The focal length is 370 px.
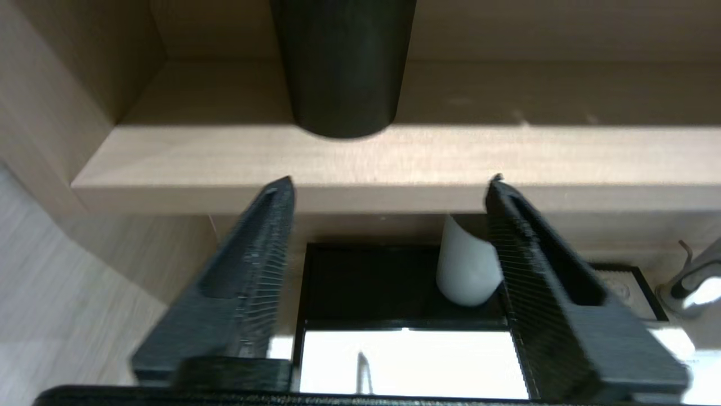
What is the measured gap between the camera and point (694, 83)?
0.884 feet

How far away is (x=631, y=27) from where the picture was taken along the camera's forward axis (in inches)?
10.39

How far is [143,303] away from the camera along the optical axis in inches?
11.71

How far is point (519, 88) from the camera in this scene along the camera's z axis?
0.829ft

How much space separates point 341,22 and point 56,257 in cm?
21.2

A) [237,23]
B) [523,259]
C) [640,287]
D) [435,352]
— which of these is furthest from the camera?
[640,287]

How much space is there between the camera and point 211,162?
19.0cm

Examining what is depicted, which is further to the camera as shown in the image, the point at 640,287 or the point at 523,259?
the point at 640,287

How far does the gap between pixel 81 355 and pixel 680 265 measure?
63.8cm

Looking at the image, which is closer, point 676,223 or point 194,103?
point 194,103

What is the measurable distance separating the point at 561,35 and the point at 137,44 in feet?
0.94

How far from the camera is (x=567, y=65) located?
0.907ft

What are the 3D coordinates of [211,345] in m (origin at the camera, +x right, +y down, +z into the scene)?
(-0.028, 0.026, 0.069)

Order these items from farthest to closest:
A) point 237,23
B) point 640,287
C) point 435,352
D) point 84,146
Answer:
point 640,287 > point 435,352 > point 237,23 > point 84,146

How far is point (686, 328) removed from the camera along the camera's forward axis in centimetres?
43.8

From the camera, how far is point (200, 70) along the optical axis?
250mm

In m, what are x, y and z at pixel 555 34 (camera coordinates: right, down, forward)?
(0.142, -0.126, 0.262)

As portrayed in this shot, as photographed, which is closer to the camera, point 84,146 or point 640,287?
point 84,146

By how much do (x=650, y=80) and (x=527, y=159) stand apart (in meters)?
0.15

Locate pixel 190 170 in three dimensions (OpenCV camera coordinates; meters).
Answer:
(-0.086, -0.019, 0.186)

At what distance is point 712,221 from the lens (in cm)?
45.3

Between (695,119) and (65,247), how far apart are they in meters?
0.41

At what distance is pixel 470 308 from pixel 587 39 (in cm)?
27.1
